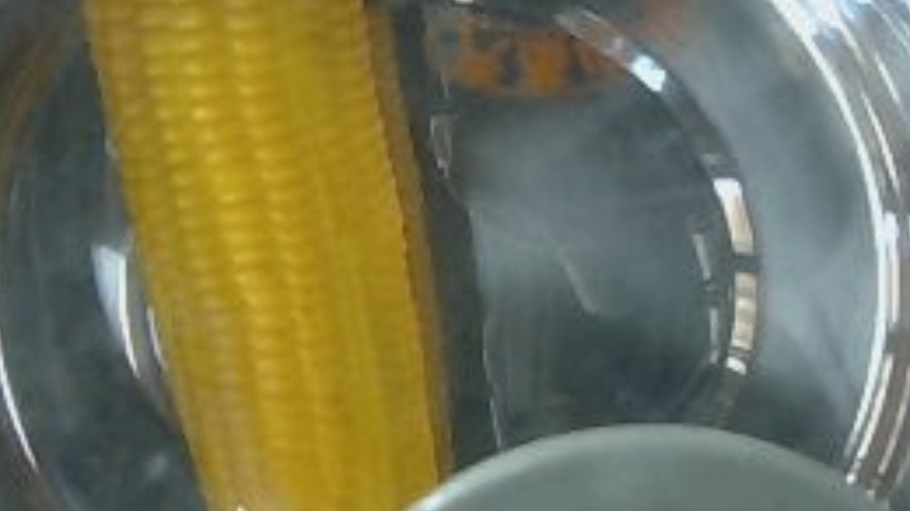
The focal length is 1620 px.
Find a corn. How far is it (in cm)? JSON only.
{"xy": [246, 71], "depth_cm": 25.2}
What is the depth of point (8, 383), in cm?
26.5
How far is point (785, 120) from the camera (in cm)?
28.3
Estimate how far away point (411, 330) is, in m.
0.271
